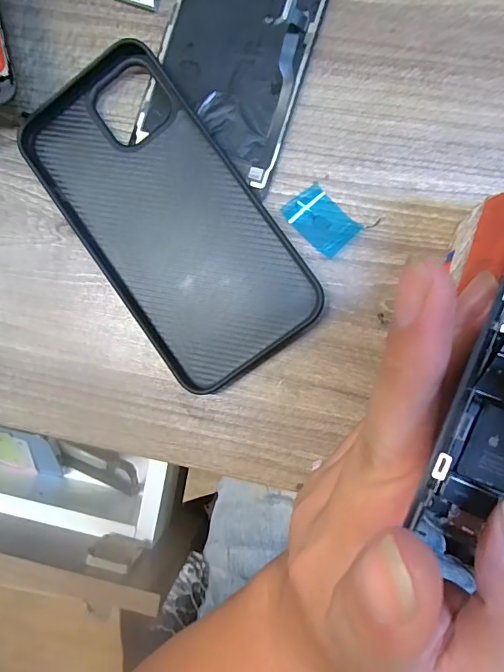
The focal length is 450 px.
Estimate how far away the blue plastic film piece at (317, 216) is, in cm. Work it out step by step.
Opposite edges: (296, 195), (346, 245)
True size: about 3.4 cm
Size in the image = sqrt((346 - 296)^2 + (245 - 195)^2) = 71 px
Depth = focal length * true size / size in the image = 450 * 3.4 / 71 = 21.5 cm
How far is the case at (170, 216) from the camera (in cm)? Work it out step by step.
Opposite edges: (69, 82), (270, 357)
True size: about 16.8 cm
Size in the image = sqrt((270 - 69)^2 + (357 - 82)^2) = 341 px
Depth = focal length * true size / size in the image = 450 * 16.8 / 341 = 22.2 cm
